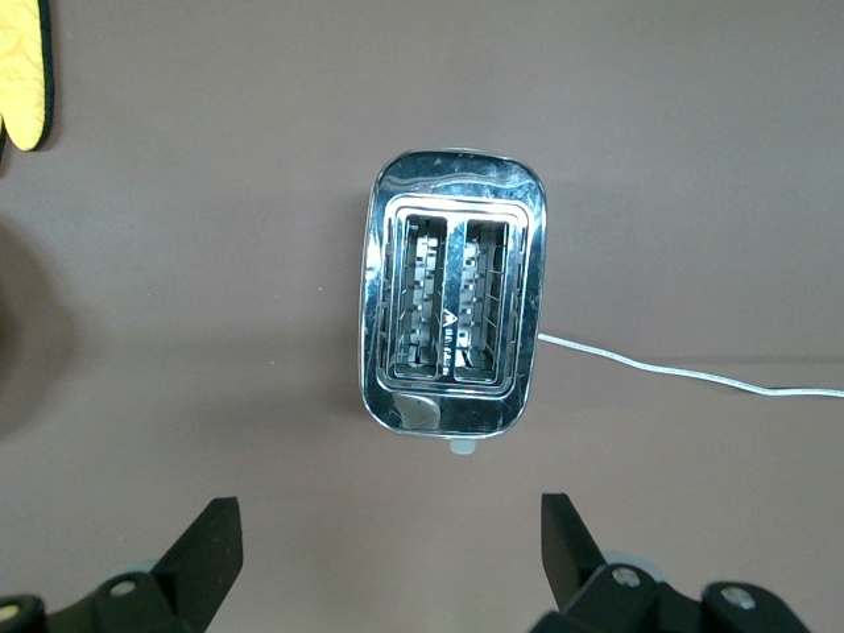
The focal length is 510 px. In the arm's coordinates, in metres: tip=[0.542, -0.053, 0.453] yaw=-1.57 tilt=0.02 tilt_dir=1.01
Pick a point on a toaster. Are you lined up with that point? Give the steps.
Toaster: at (455, 317)
Going straight down, the gripper lands at: (418, 339)
Offset right in the picture ~ 0.035 m
Offset up in the picture ~ 0.031 m
Picture right, in the arm's axes = (cos(yaw), sin(yaw)) = (cos(-1.57), sin(-1.57)) = (0.001, -1.000)
Picture up, in the arm's axes = (-sin(yaw), cos(yaw)) = (1.000, 0.001)
Move = offset right * picture right + offset up * picture up = 0.035 * (0.001, -1.000) + 0.031 * (1.000, 0.001) = (0.031, -0.035) m
New position = tip + move = (0.542, -0.053) + (0.031, -0.035) = (0.573, -0.088) m
Length of the move = sqrt(0.031**2 + (-0.035)**2) = 0.047 m
Lined up (within 0.02 m)? 0.047 >= 0.02, so no
